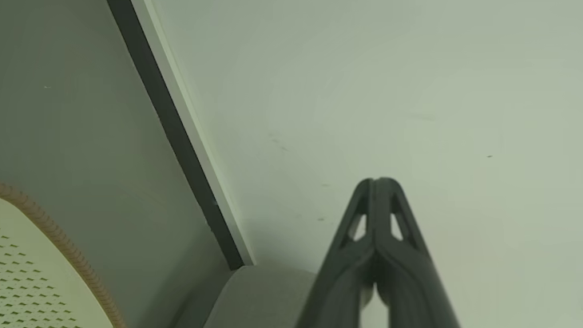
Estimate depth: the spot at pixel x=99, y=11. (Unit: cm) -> 68.5
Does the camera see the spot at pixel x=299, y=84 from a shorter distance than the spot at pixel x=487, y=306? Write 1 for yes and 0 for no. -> 1
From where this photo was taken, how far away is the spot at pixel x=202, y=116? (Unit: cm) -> 73.9
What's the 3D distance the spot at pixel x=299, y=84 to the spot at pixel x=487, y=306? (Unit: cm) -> 61.8
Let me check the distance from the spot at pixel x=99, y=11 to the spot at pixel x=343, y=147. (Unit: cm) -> 45.0
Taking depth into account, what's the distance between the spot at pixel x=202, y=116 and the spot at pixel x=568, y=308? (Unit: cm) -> 84.3
